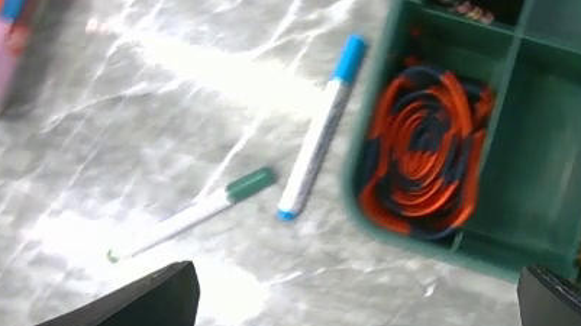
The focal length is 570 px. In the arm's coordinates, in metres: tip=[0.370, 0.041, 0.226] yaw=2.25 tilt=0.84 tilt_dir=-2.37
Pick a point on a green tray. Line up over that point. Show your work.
Green tray: at (564, 67)
Going straight down, the gripper lands at: (393, 232)
Offset right in the image ≈ 0.091 m
Offset up in the image ≈ 0.090 m
Image right, in the arm's axes = (cos(yaw), sin(yaw)) = (cos(2.25), sin(2.25)) = (-0.628, 0.778)
Image up, in the arm's axes = (-sin(yaw), cos(yaw)) = (-0.778, -0.628)
Move = offset right × image right + offset up × image up = 0.091 × (-0.628, 0.778) + 0.090 × (-0.778, -0.628) = (-0.127, 0.014) m
New position = tip + move = (0.370, 0.041) + (-0.127, 0.014) = (0.243, 0.055) m
Length of the move = √((-0.127)² + 0.014²) = 0.128 m
Lined up already (within 0.02 m)? 0.128 ≥ 0.02, so no
